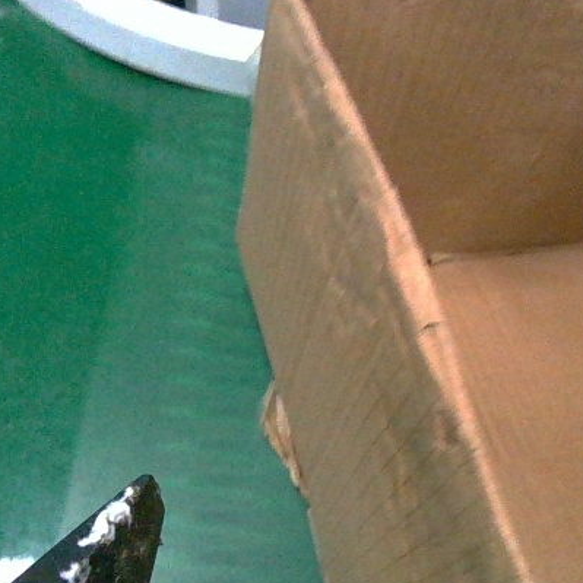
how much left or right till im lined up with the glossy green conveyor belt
0.173 metres left

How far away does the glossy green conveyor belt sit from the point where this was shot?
around 0.339 metres

